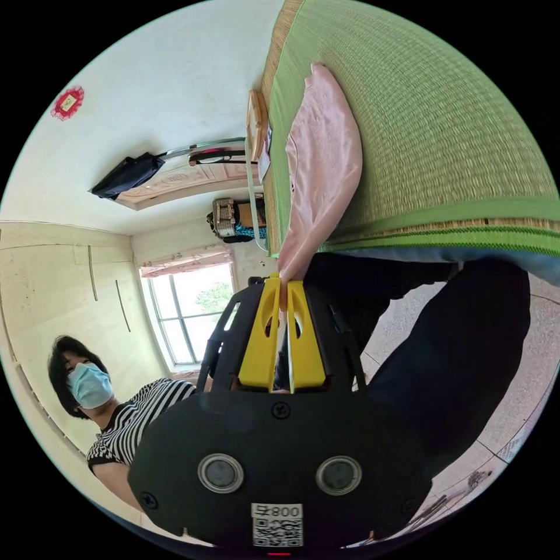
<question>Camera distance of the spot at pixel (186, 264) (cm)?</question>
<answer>Roughly 334.8 cm.</answer>
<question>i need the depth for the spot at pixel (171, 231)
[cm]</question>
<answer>Roughly 315.5 cm.</answer>
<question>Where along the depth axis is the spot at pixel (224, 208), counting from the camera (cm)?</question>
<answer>Roughly 259.6 cm.</answer>
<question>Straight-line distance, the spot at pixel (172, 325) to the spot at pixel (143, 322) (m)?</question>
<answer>Roughly 0.814 m.</answer>
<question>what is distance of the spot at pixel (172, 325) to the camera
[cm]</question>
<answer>Roughly 363.2 cm.</answer>
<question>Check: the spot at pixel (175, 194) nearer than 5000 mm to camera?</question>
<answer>Yes.</answer>
